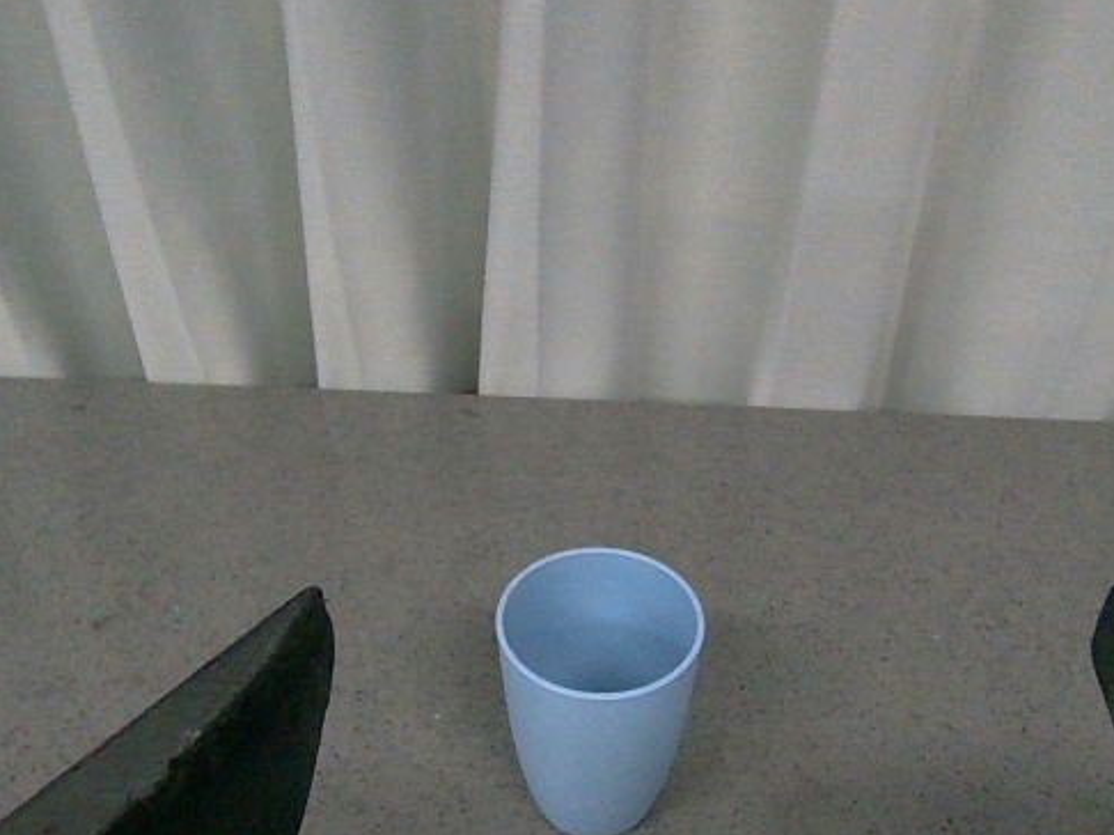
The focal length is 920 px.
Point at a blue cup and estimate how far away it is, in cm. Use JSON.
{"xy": [601, 627], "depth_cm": 39.3}
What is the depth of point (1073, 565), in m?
0.538
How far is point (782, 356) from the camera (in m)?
0.660
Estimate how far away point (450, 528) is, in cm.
55.4
